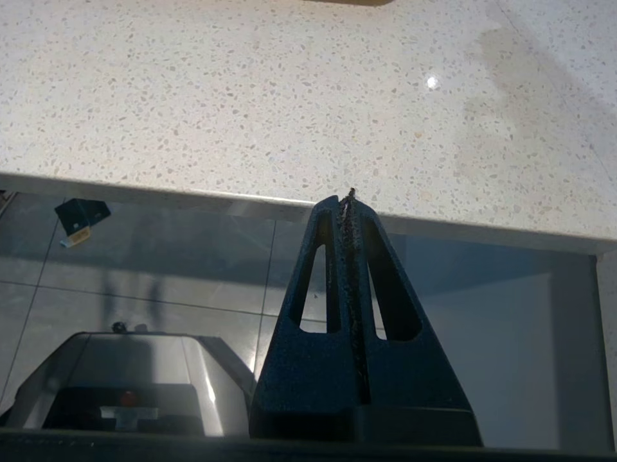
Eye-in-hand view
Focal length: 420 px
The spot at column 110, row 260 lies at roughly 1119 mm from the camera.
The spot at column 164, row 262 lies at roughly 1114 mm from the camera.
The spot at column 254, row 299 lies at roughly 1082 mm from the camera.
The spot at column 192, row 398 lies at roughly 778 mm from the camera.
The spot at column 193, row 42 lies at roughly 301 mm from the camera.
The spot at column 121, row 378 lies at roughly 776 mm from the camera.
